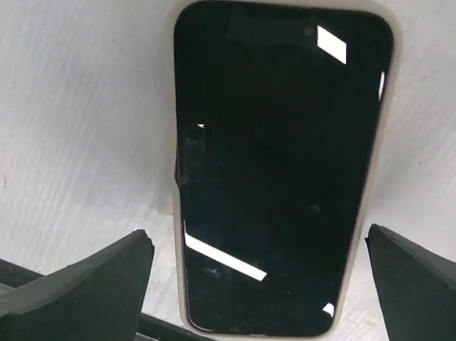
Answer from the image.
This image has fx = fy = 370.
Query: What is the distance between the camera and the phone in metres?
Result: About 0.124 m.
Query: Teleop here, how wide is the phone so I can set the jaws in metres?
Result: About 0.073 m.
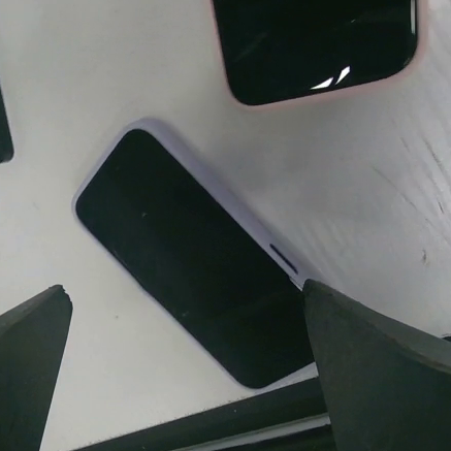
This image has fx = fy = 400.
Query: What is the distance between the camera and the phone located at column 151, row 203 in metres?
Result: About 0.201 m.
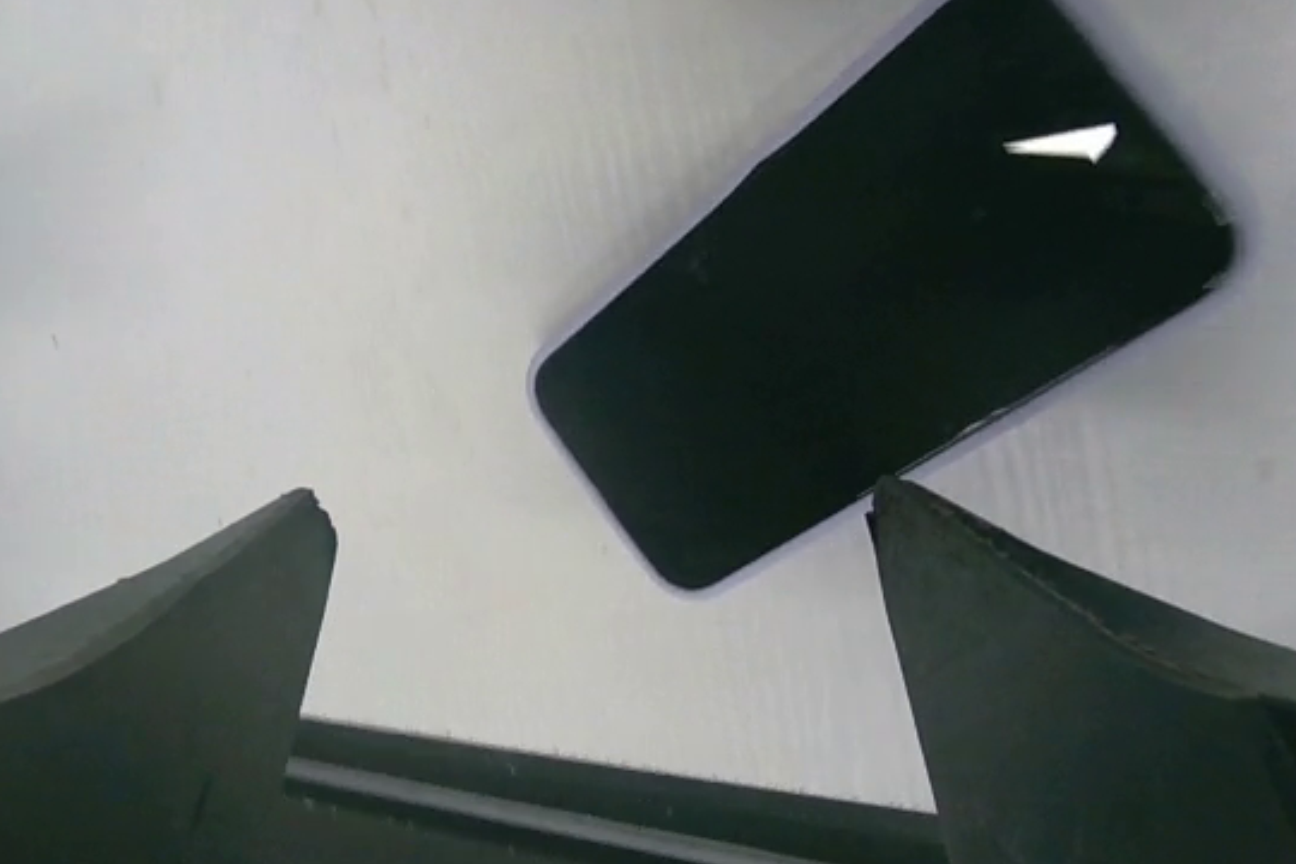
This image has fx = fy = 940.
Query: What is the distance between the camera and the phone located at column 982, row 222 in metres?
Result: About 0.179 m.
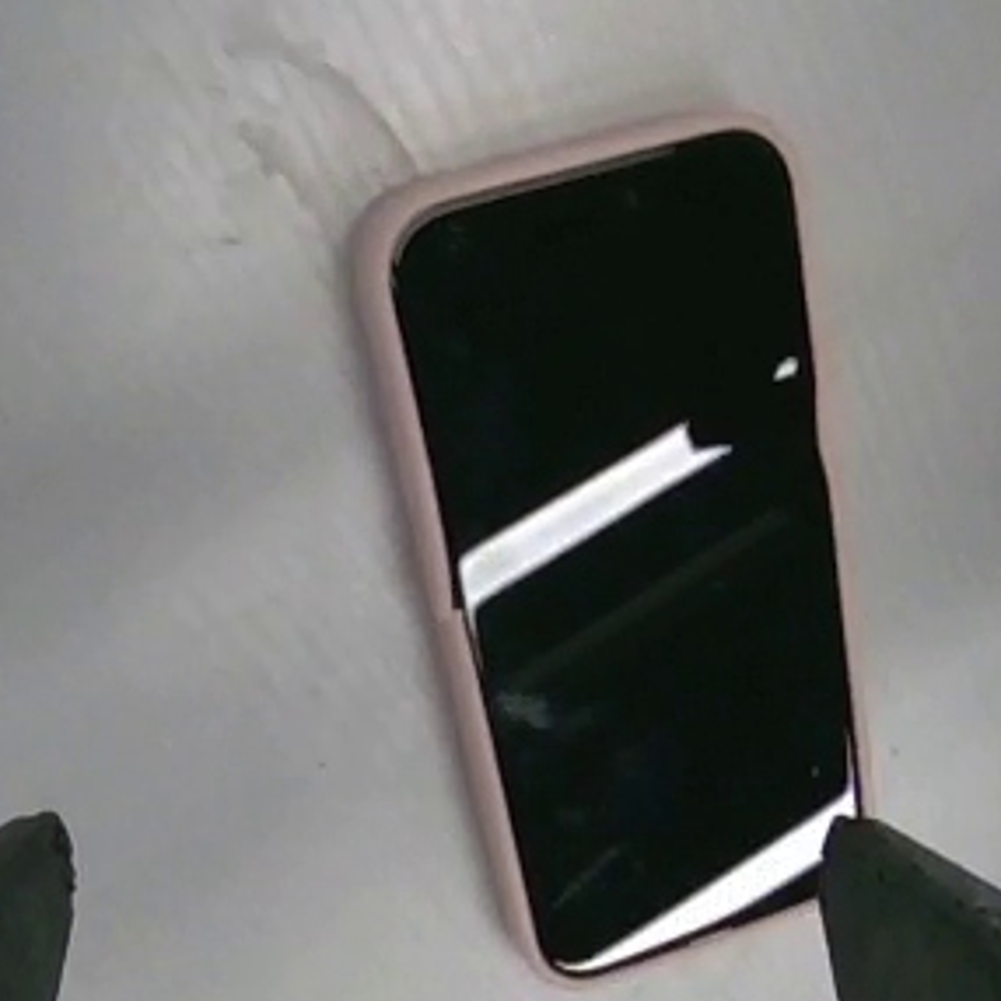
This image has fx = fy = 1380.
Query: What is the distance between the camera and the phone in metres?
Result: About 0.223 m.
